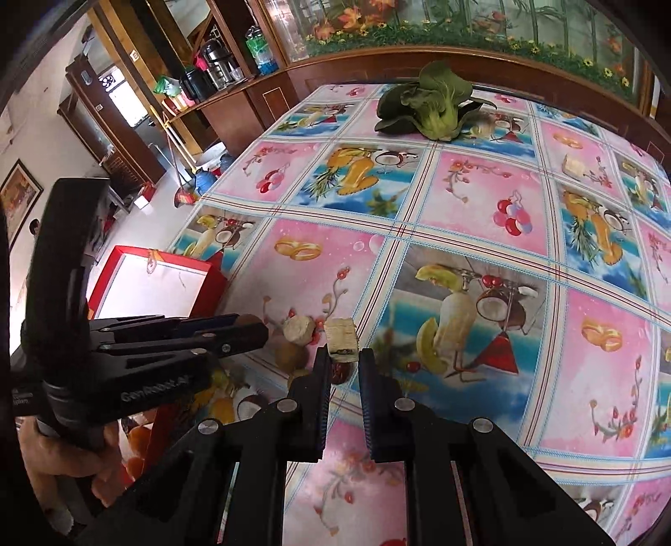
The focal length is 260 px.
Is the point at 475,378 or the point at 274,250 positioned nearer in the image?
the point at 475,378

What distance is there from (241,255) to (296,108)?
359 mm

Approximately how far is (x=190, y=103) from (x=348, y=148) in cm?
162.2

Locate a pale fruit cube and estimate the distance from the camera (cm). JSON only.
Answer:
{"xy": [342, 339], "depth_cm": 11.6}

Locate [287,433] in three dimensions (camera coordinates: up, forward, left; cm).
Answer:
(-4.4, 6.9, 1.7)

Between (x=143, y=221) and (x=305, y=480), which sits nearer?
(x=305, y=480)

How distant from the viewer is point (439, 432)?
6.3 cm

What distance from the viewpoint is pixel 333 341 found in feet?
0.38

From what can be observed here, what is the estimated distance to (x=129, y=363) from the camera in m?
0.08

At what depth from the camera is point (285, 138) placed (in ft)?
1.19

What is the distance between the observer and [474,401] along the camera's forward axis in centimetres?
14.2

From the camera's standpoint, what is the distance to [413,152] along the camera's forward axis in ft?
0.89

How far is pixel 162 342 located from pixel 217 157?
1.77 m

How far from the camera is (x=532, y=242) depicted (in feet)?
0.59

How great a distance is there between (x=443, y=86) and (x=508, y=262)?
0.22 m

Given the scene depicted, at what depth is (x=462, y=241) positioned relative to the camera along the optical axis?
198mm

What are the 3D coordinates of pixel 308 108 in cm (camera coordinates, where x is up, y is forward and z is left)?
(34.9, 40.7, 6.5)

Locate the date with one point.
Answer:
(338,372)

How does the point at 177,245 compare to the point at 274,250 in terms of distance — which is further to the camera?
the point at 177,245
